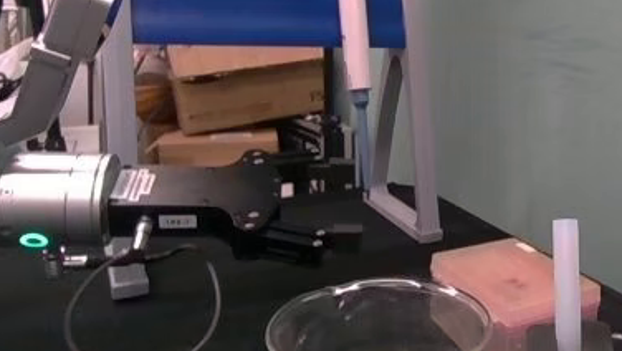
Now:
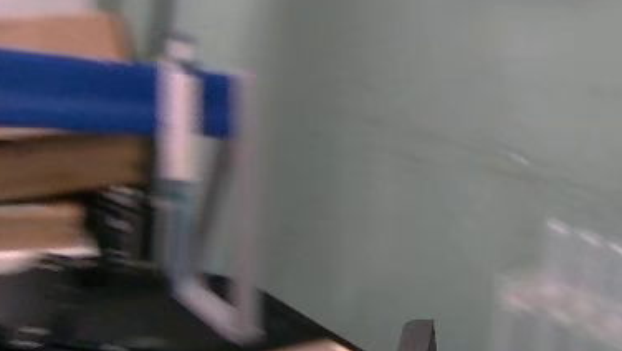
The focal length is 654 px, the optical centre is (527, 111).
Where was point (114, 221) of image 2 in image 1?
[305, 145]
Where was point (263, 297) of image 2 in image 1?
[440, 201]
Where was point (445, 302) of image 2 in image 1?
[614, 208]
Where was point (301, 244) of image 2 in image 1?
[470, 157]
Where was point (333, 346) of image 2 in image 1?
[513, 243]
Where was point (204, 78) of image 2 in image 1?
out of view
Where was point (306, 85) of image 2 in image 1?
[463, 3]
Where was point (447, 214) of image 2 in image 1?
[611, 120]
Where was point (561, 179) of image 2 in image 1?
out of view
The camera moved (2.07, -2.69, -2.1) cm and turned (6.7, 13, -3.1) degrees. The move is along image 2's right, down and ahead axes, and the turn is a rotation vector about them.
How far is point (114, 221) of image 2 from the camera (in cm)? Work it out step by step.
Match in image 1: (305, 145)
Lens distortion: small
Without the rotation = (305, 145) rotated by (-6.7, -13, 3.1) degrees = (114, 213)
Shift in y = 213 − 221 = -8 px, too small to triangulate
Depth by eye ≈ 160.7 cm
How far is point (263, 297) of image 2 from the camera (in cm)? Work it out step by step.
Match in image 1: (440, 201)
Lens distortion: small
Without the rotation = (440, 201) rotated by (-6.7, -13, 3.1) degrees = (270, 279)
Shift in y = 279 − 297 = -18 px
Pixels from centre = 279 − 111 = 168 px
Depth = (focal length × move down − pixels from centre × move ahead) / shift = (654 × (-2.69) − 168 × (-2.1)) / (-18) = (-1759.26 − (-352.8)) / (-18) = -1406.46 / (-18) = 78.1 cm
